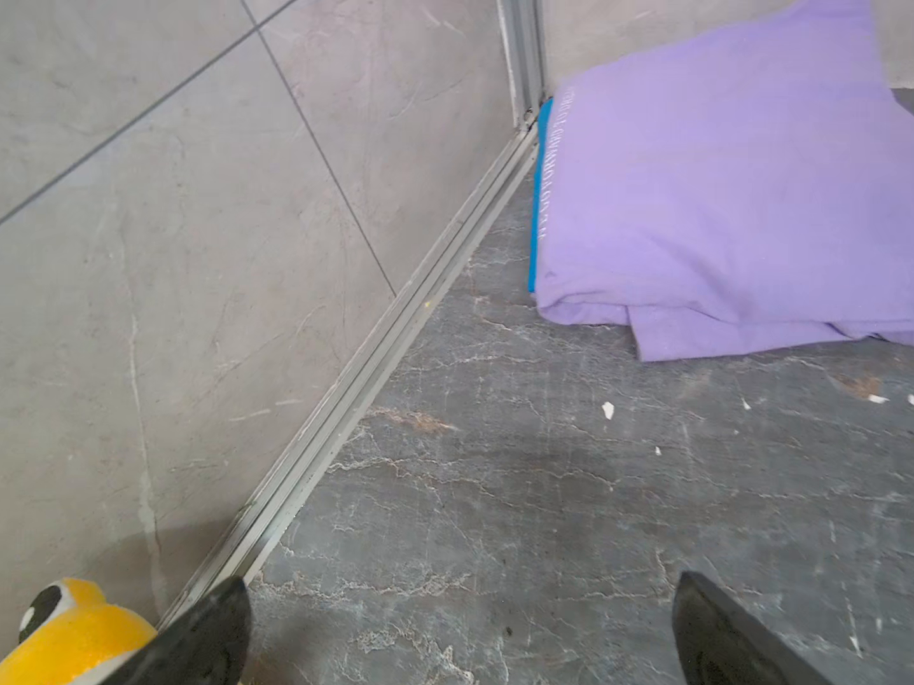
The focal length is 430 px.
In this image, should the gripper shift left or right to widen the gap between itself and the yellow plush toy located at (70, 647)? right
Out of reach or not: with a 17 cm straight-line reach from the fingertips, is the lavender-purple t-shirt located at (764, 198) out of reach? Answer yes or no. Yes
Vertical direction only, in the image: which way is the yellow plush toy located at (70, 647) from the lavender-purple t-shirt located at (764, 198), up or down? down
